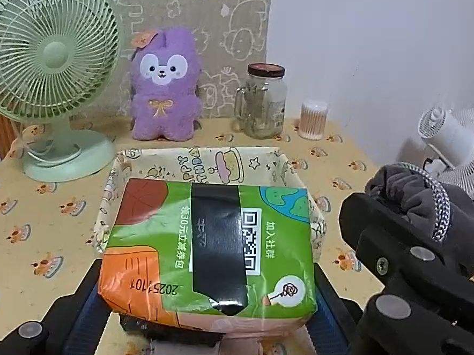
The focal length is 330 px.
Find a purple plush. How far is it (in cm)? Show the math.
Position in the image: (166, 62)
Edges: (132, 84), (196, 83)
Span in pixels = sqrt((196 - 132)^2 + (84 - 83)^2) = 64 px
Real span: about 12.4 cm
Depth = focal length * real span / span in pixels = 330 * 12.4 / 64 = 63.9 cm
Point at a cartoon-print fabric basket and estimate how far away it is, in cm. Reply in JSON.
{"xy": [261, 166], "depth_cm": 39.8}
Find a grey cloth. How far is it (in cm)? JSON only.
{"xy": [469, 236], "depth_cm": 9.1}
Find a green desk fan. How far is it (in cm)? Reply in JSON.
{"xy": [50, 38], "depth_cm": 35.6}
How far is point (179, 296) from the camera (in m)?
0.099
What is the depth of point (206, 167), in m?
0.391
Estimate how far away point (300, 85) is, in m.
0.721
